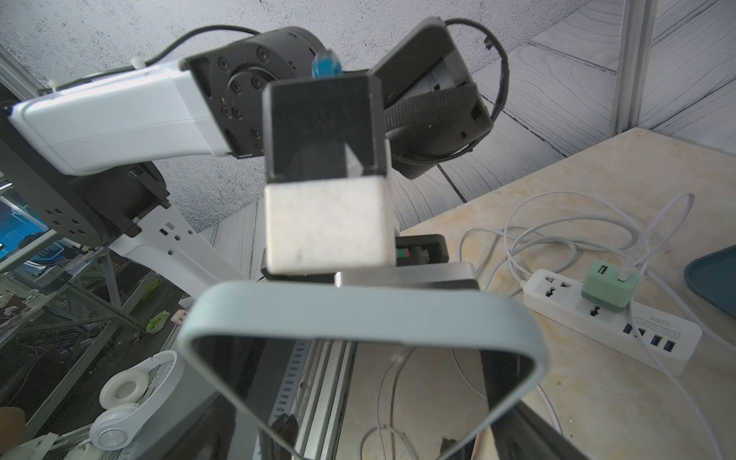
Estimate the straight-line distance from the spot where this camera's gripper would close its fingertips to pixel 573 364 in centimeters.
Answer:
33.5

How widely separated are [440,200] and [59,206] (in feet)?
1.995

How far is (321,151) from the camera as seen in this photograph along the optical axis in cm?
6.7

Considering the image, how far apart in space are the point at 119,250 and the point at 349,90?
0.327m

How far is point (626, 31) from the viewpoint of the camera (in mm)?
459

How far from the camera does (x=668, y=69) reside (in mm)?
463

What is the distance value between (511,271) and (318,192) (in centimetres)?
43.3

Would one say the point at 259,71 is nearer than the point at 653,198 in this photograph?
Yes

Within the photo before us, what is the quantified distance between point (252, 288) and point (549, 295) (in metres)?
0.400

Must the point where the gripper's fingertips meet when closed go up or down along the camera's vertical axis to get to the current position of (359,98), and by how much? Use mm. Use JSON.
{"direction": "up", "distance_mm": 87}

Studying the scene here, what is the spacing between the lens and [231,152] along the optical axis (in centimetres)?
20.5

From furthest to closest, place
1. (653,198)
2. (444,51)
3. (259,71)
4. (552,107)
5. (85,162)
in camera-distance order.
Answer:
(552,107) > (653,198) > (85,162) > (259,71) > (444,51)

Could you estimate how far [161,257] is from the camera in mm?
288

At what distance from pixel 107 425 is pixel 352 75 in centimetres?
81.8

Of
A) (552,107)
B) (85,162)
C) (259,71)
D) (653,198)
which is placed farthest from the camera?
(552,107)

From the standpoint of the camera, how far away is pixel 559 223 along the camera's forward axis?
1.455 ft

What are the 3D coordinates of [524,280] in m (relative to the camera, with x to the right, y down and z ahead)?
(0.241, 0.051, 0.387)

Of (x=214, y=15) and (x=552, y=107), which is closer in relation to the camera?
(x=214, y=15)

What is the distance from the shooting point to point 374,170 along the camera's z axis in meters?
0.067

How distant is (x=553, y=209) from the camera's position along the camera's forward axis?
1.533 feet

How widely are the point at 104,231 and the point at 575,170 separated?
72.7cm

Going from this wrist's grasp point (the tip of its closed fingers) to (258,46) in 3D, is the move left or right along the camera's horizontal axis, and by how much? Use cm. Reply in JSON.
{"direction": "left", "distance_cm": 6.7}

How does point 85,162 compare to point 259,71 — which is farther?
point 85,162

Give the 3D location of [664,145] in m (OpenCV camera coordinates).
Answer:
(0.529, -0.162, 0.454)

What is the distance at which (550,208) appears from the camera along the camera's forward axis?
1.550ft

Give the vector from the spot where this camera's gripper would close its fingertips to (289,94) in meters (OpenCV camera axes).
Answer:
(-0.021, -0.088, -0.025)

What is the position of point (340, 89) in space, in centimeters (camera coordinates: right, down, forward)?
(-0.7, -3.9, 7.0)
